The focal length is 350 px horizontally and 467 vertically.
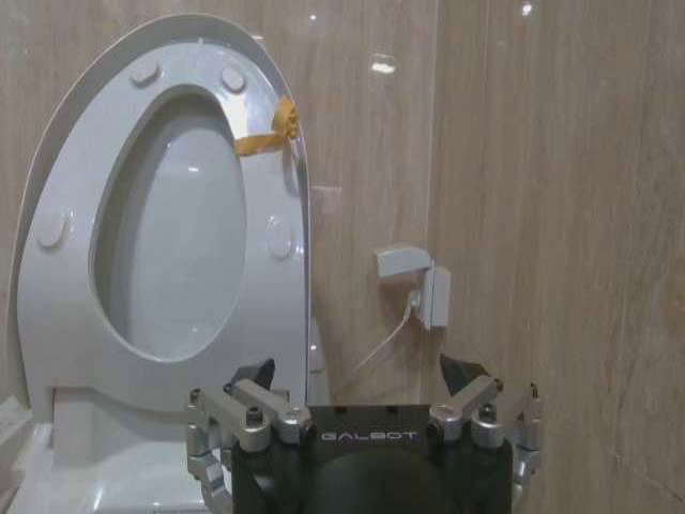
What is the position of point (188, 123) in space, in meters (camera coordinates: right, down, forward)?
(-0.240, -0.158, 0.517)

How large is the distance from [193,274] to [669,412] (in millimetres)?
542

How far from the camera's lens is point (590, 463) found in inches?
13.58

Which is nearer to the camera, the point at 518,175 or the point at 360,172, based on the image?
the point at 518,175

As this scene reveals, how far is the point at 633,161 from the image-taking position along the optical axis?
1.018 feet

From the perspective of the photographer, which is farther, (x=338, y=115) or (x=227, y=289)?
(x=338, y=115)

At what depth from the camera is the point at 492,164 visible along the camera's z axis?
559 millimetres

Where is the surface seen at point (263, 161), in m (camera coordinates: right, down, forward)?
(-0.115, -0.105, 0.474)

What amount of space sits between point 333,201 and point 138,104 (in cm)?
40.3

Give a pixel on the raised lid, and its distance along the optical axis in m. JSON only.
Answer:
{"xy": [177, 237], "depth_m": 0.505}

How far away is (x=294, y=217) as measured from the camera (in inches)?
18.03

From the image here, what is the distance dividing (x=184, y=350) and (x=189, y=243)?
0.117 meters

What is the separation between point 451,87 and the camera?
73.5cm

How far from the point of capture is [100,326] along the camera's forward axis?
0.422 metres

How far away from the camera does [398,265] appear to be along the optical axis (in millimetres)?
701

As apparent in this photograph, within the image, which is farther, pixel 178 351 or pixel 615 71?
pixel 178 351

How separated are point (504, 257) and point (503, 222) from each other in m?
0.041

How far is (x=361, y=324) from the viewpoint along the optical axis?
822 mm
